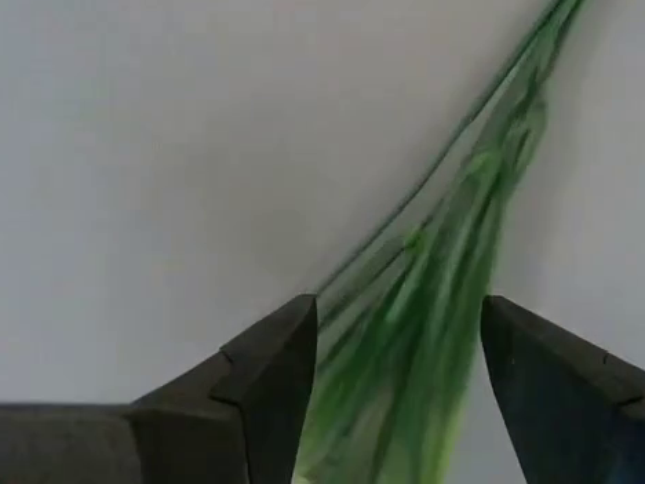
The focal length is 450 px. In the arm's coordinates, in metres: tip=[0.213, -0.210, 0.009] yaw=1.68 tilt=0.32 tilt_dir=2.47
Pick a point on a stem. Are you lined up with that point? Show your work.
Stem: at (430, 293)
Spot straight below the gripper: (382, 298)
Error right in the picture ~ 0.015 m
Error up in the picture ~ 0.000 m
Picture right, in the arm's axes = (cos(yaw), sin(yaw)) = (cos(1.68), sin(1.68)) = (-0.109, 0.994)
Picture up, in the arm's axes = (-sin(yaw), cos(yaw)) = (-0.994, -0.109)
Move = error right * picture right + error up * picture up = 0.015 * (-0.109, 0.994) + 0.000 * (-0.994, -0.109) = (-0.002, 0.015) m
Goal = tip + move = (0.213, -0.210) + (-0.002, 0.015) = (0.211, -0.195) m
Length of the move = sqrt((-0.002)**2 + 0.015**2) = 0.015 m
Lined up (within 0.02 m)? 0.015 < 0.02, so yes
